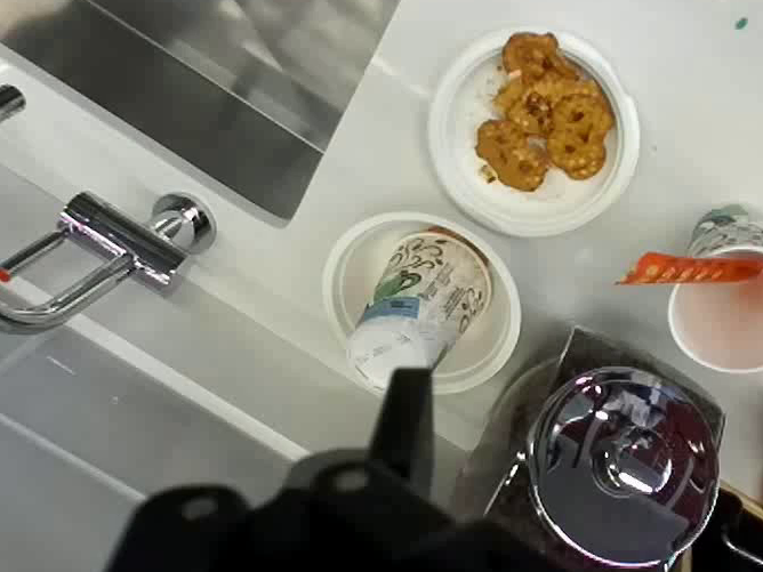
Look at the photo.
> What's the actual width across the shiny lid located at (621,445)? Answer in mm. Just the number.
137
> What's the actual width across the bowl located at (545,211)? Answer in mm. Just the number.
151
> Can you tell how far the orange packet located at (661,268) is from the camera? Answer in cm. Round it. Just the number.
56
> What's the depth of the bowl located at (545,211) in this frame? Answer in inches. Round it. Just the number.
25
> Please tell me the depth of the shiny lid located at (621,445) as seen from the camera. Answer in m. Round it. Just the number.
0.60
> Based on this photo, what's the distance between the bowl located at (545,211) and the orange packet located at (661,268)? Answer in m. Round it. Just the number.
0.12
